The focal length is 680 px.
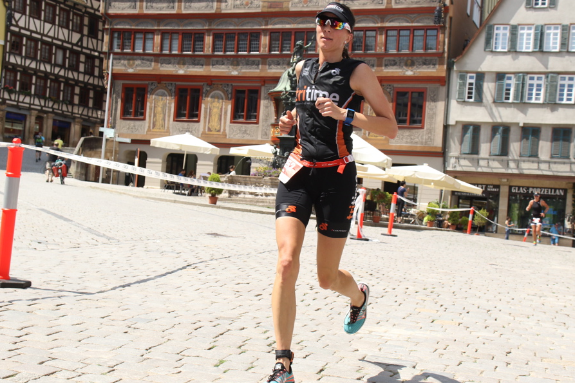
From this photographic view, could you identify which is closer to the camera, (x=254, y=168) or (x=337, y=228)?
(x=337, y=228)

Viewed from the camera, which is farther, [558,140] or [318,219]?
[558,140]

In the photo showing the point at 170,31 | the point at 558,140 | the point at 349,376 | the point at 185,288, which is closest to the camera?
the point at 349,376

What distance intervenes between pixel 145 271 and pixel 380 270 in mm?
3578

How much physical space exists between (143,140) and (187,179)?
78.1 ft

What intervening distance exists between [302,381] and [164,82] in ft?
130

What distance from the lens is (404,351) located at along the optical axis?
469 centimetres

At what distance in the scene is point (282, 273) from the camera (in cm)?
371

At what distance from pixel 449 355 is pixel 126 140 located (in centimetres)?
3904

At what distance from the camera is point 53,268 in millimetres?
7150

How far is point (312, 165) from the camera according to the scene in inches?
154

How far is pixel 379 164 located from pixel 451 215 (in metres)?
7.76

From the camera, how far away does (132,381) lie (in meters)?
3.50

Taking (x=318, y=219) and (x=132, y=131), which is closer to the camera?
(x=318, y=219)

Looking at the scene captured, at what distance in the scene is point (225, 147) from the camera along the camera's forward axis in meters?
40.7

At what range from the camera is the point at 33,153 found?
42.3 meters

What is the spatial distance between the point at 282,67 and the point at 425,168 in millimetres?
14970

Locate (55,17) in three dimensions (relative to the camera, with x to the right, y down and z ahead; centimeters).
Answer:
(-1777, -1334, 5213)

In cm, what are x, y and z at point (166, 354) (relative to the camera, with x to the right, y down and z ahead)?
(-73, 98, 409)

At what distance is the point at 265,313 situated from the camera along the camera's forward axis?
5.66 metres

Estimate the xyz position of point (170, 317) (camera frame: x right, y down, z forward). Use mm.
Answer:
(-895, 964, 5182)

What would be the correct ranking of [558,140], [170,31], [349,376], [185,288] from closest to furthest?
[349,376] < [185,288] < [558,140] < [170,31]

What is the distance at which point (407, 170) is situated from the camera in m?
26.4
